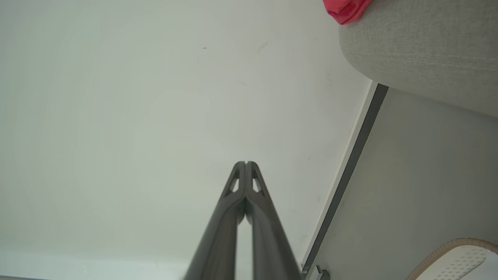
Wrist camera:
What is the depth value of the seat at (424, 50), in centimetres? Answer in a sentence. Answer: The seat at (424, 50) appears at a camera distance of 17.7 cm.
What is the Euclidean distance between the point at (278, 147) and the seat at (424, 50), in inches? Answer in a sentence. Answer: The seat at (424, 50) lies at a distance from the point at (278, 147) of about 20.9 in.
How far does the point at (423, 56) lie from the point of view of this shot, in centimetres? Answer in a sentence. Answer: In camera coordinates, the point at (423, 56) has a depth of 18.1 cm.
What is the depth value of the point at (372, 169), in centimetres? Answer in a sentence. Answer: From the viewpoint of this photo, the point at (372, 169) is 66.7 cm away.
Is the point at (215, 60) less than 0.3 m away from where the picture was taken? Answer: No
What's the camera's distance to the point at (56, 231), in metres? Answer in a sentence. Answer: The camera is separated from the point at (56, 231) by 0.835 m.
